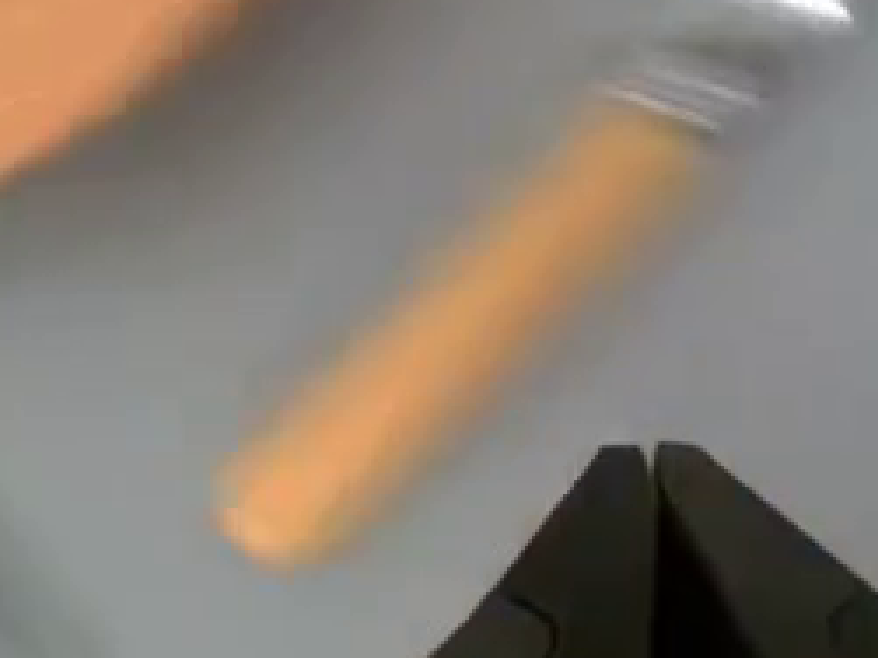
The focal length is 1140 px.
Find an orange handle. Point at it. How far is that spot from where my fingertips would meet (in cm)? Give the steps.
Where the fingertips would meet: pixel (638, 498), depth ≈ 10.9 cm
Orange handle: pixel (313, 484), depth ≈ 18.6 cm
Ahead = object depth − fingertip depth = 18.6 − 10.9 = 7.7 cm
Right of the fingertips ≈ -4.6 cm
Down from the fingertips ≈ 1.1 cm
Straight-line distance = √(ahead² + right² + down²) = √(7.7² + (-4.6)² + 1.1²) = 9.0 cm
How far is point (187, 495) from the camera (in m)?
0.201
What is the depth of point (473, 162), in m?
0.176
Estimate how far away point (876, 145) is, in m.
0.154
